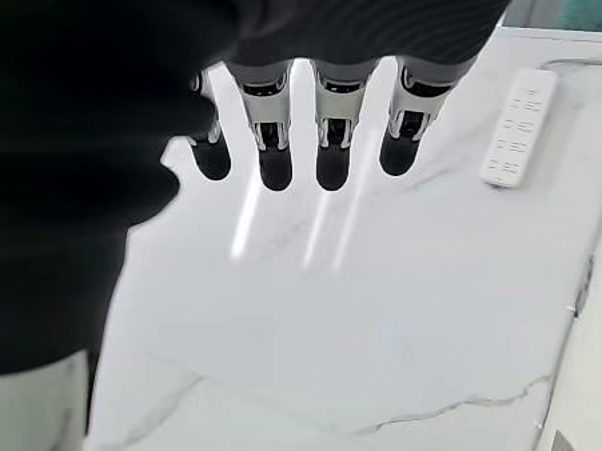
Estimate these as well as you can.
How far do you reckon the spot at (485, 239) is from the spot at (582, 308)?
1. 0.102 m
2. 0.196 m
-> 2
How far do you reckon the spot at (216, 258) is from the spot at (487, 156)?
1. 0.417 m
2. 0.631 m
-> 2
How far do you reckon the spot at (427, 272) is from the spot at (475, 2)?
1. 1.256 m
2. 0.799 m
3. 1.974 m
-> 2
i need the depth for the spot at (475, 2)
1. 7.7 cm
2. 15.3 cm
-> 1
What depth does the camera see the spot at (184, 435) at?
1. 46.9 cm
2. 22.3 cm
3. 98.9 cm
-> 3
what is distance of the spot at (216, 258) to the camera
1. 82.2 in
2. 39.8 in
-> 2
